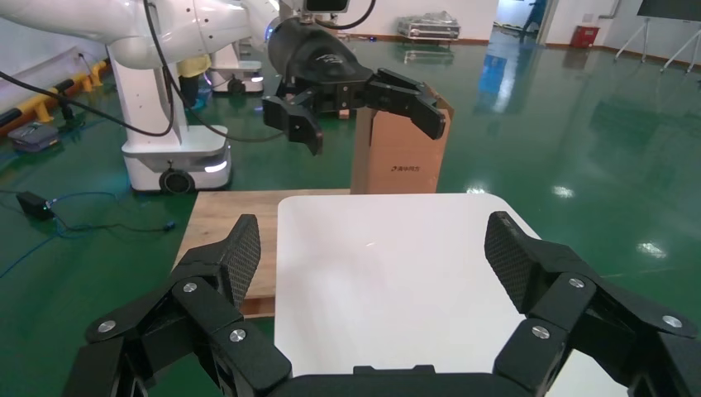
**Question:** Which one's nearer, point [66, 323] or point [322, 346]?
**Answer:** point [322, 346]

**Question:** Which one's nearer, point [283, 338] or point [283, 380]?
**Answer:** point [283, 380]

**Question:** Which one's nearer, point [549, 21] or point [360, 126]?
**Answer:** point [360, 126]

